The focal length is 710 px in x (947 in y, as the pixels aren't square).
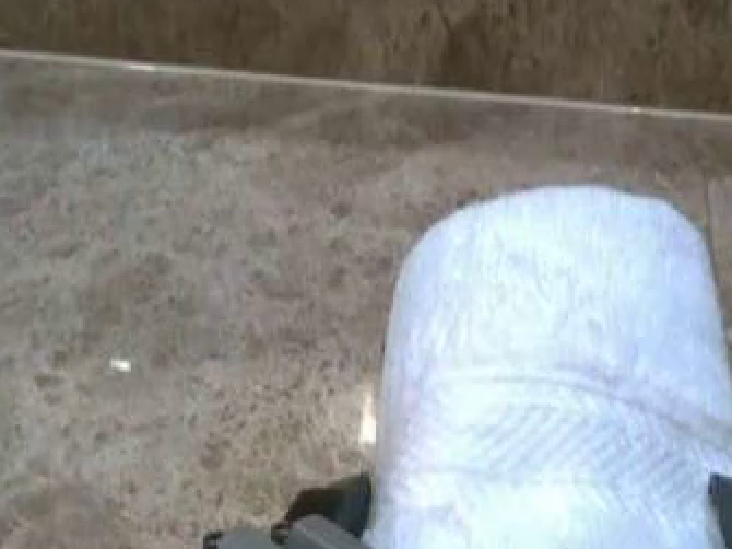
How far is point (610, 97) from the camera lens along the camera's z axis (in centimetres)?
38.0

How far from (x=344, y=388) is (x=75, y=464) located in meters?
0.091

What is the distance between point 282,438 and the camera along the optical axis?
0.860ft

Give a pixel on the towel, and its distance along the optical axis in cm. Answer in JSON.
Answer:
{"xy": [553, 383], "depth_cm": 18.6}

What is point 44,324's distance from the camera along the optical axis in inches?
12.18

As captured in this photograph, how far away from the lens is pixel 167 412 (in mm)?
275

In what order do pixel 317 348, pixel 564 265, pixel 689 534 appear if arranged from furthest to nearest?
pixel 317 348 > pixel 564 265 > pixel 689 534

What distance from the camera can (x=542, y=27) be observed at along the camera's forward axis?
1.226 feet

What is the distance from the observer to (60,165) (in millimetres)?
382

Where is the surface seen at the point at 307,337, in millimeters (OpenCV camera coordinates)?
(-22, 18, 292)

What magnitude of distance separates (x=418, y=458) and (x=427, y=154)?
200 mm

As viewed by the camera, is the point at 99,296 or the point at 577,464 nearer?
the point at 577,464

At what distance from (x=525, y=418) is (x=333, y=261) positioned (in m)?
0.152

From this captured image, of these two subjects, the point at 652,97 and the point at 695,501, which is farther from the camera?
the point at 652,97

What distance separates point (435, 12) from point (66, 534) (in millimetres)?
254

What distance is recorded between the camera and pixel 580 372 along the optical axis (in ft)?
0.610

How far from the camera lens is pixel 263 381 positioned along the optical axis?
0.280 meters

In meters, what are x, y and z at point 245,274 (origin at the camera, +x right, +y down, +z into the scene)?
(-0.049, 0.000, 0.319)
